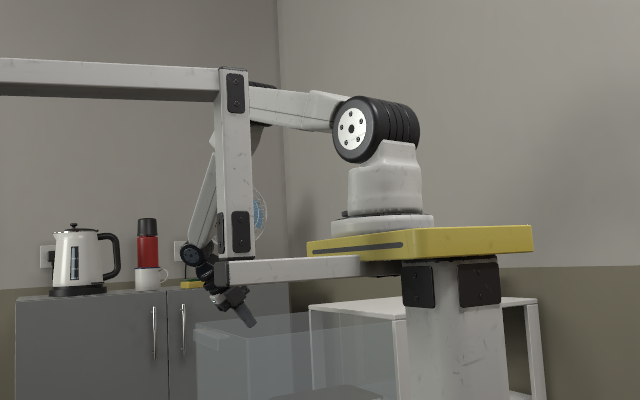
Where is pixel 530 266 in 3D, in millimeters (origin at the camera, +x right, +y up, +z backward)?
(484, -153, -1277)

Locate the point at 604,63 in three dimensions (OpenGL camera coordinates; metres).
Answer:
(0.568, 0.273, -1.110)

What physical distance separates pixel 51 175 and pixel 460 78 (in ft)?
5.065

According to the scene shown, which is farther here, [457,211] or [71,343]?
[71,343]

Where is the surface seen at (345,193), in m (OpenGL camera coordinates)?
(0.094, 0.024, -2.046)

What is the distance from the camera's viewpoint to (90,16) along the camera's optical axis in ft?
7.361

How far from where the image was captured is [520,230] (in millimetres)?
600

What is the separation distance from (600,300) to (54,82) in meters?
1.052

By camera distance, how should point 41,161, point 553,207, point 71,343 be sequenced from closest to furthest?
1. point 553,207
2. point 71,343
3. point 41,161

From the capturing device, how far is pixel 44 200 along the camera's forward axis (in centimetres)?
208.8

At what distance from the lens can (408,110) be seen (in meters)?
0.747

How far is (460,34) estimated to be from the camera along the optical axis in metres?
1.489

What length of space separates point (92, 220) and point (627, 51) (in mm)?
1866

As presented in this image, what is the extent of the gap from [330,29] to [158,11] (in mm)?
776

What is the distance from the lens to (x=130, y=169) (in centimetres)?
224.2

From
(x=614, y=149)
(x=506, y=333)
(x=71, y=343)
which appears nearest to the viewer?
(x=614, y=149)

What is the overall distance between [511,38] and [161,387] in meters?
1.462

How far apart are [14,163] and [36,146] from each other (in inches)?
3.89

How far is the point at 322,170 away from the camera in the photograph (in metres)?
2.212

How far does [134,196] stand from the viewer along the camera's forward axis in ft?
7.336

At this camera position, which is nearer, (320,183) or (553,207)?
(553,207)

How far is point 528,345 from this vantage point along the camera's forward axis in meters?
1.235

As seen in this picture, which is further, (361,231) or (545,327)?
(545,327)
